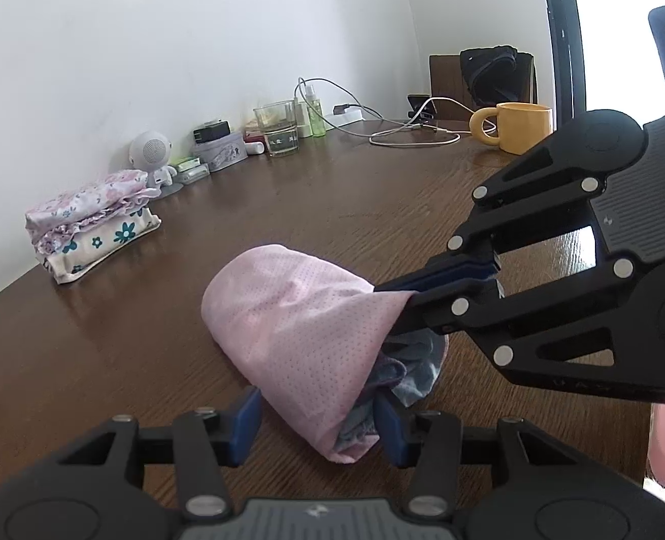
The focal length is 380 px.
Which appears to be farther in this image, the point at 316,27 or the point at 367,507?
the point at 316,27

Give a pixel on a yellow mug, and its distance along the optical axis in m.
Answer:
(522, 127), 0.515 m

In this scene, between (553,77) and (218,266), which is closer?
(218,266)

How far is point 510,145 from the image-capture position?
545 mm

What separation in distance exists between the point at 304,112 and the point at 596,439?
0.85 metres

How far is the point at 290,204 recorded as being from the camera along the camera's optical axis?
470 millimetres

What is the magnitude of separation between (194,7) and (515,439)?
0.95 meters

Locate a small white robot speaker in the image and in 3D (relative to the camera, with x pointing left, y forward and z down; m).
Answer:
[152,152], at (0.336, 0.632, -0.228)

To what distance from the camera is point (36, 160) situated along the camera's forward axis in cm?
50.7

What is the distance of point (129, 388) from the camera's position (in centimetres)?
22.5

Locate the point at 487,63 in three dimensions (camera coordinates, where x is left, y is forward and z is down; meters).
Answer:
(-0.509, 1.031, -0.687)

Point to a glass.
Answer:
(276, 130)

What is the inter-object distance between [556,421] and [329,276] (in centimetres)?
15.2

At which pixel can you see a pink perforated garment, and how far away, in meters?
(289, 325), 0.179 meters

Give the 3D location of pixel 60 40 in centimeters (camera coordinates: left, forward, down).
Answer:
(49.8, 47.0, -45.2)

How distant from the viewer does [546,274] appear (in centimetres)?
25.9

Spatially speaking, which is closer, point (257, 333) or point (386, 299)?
point (386, 299)

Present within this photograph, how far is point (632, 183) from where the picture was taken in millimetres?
105

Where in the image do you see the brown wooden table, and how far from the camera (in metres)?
(90, 355), 0.265 metres

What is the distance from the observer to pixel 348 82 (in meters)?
1.13

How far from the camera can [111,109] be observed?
23.74 inches

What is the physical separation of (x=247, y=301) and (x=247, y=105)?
0.79 meters
